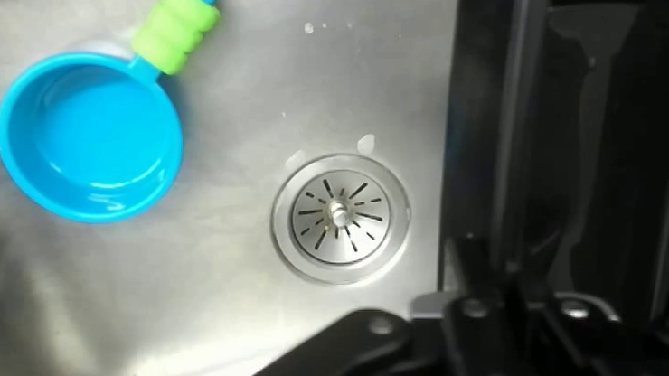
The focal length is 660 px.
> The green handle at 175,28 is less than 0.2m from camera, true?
no
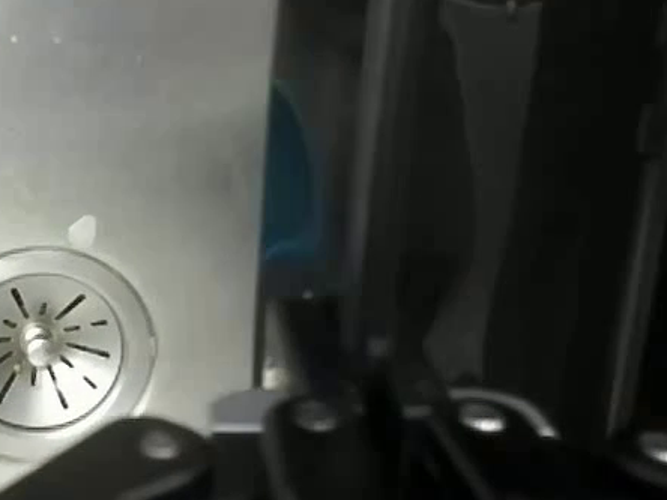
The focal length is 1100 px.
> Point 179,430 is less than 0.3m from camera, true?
yes
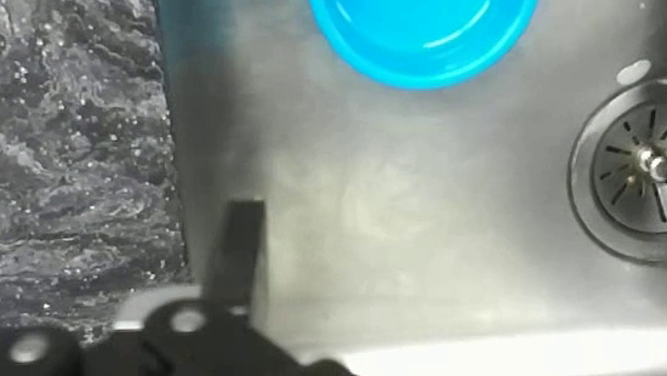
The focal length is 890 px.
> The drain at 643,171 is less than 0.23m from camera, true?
no
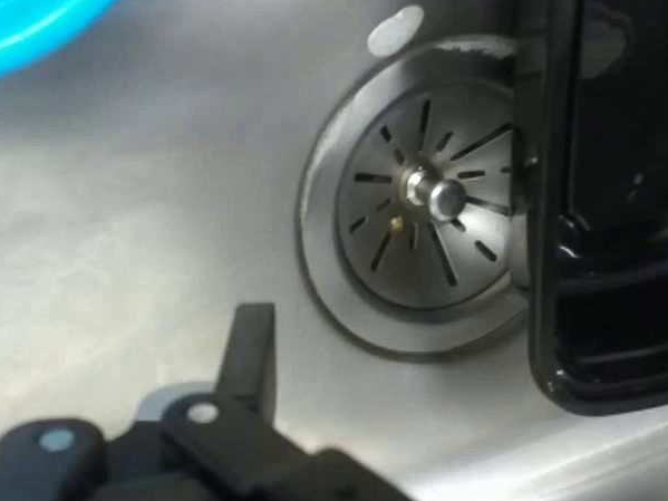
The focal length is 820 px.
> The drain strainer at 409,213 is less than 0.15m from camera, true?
no
